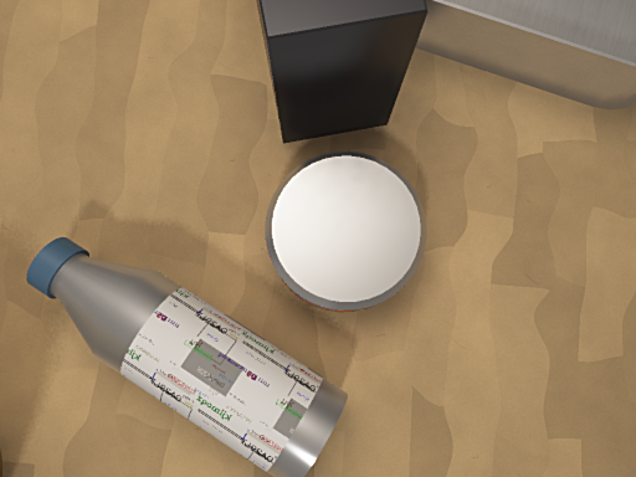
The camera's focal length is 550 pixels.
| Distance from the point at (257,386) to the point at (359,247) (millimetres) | 85 mm |
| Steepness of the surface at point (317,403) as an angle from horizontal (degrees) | 39 degrees |
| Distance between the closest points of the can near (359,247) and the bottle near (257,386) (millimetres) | 28 mm |
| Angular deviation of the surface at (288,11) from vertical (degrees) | 90 degrees |
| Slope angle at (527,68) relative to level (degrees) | 90 degrees |
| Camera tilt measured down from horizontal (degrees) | 80 degrees |
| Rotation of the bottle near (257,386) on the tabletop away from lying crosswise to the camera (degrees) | 32 degrees |
